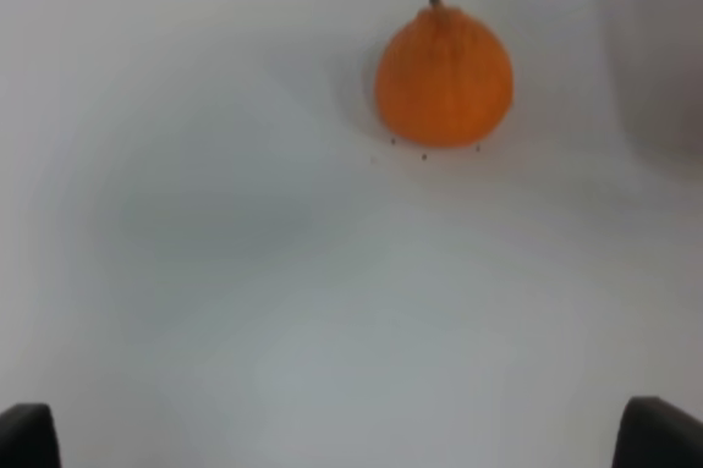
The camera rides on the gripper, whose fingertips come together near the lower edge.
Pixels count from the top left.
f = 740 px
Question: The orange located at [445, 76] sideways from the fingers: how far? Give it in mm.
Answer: 69 mm right

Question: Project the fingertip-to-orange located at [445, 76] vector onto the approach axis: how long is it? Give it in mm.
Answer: 321 mm

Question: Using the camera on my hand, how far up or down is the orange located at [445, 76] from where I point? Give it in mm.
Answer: 14 mm up

